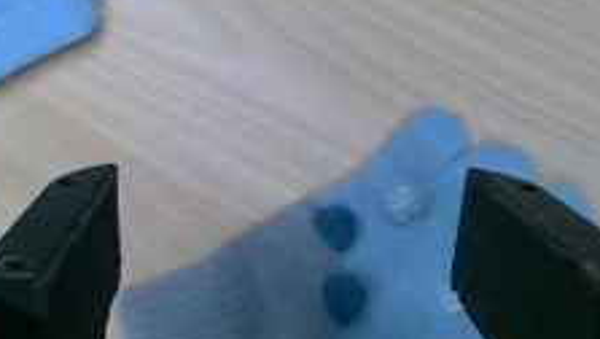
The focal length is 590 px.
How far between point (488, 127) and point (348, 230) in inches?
2.39

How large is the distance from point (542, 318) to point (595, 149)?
0.414 feet

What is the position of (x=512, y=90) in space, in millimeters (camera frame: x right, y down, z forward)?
(67, -25, 194)

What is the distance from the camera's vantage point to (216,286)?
156 millimetres

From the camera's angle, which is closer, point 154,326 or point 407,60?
point 154,326

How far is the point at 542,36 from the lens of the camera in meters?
0.202

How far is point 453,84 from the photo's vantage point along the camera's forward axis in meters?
0.195

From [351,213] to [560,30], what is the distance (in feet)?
0.328

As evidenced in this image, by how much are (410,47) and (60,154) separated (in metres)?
0.120

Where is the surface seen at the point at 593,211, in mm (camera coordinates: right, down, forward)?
(85, 12, 181)

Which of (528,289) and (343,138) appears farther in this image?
(343,138)

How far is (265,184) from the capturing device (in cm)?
18.1

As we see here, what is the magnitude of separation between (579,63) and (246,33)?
109mm

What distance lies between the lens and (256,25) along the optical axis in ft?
0.658

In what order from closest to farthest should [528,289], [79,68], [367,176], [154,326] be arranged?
[528,289]
[154,326]
[367,176]
[79,68]

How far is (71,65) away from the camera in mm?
193

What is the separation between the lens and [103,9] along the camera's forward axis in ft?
0.661

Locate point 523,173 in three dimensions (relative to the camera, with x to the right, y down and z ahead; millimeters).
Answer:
(65, 1, 182)

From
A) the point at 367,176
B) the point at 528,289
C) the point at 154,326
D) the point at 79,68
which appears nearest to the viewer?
the point at 528,289

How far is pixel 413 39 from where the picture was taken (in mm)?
200

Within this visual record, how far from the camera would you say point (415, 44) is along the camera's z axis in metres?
0.200

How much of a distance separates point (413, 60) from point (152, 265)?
0.349 ft

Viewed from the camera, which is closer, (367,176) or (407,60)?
(367,176)
